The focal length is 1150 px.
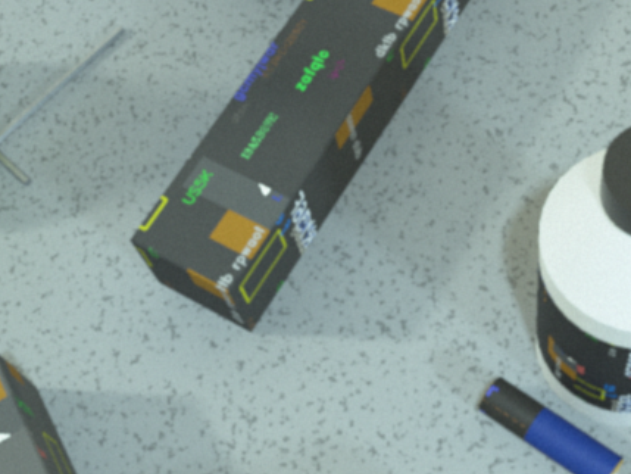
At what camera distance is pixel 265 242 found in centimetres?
41.0

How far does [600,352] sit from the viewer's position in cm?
34.3

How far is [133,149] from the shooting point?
48.2 cm

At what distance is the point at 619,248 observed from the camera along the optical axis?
0.311 meters

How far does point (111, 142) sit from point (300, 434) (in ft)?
0.505

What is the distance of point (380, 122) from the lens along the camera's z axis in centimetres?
45.8

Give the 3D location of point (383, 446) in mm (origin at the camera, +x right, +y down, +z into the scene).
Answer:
(24, 75, 409)

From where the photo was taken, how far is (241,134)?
0.429 metres

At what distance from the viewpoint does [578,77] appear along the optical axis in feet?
1.519

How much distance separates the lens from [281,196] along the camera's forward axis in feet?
1.360

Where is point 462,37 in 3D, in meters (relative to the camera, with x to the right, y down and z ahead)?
(0.062, -0.083, 0.480)

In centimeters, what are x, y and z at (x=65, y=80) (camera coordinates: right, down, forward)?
(-10.8, -6.8, 49.9)

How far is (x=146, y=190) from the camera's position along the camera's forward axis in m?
0.472
